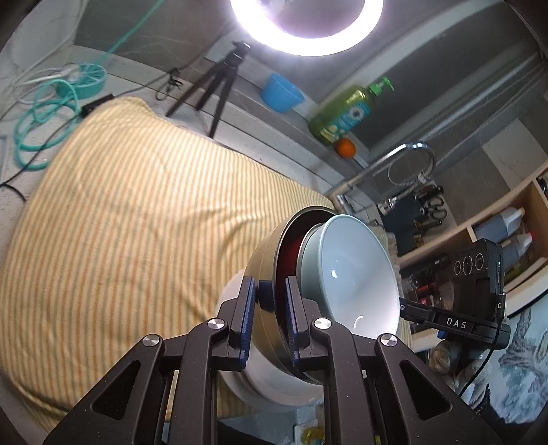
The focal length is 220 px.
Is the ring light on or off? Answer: The ring light is on.
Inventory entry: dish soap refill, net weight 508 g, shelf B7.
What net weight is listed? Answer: 508 g
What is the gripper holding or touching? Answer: The gripper is at the rims of bowls nested together.
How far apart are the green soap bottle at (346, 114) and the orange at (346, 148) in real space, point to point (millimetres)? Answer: 134
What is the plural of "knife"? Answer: The plural of "knife" is "knives".
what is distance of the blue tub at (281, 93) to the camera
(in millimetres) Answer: 438
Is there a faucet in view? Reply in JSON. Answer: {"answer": "yes"}
